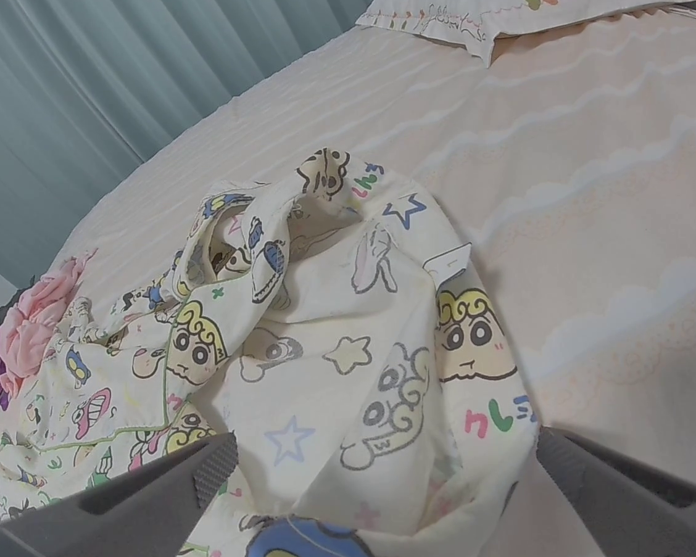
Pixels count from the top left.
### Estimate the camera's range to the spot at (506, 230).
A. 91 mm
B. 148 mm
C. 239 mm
B

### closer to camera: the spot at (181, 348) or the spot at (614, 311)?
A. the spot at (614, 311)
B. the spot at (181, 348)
A

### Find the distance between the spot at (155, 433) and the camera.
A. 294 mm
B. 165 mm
B

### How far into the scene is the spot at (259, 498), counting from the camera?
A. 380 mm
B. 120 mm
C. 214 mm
B

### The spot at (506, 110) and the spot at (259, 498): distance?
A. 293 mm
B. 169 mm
A

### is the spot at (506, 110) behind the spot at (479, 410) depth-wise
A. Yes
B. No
A

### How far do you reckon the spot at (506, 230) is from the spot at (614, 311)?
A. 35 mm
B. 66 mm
B

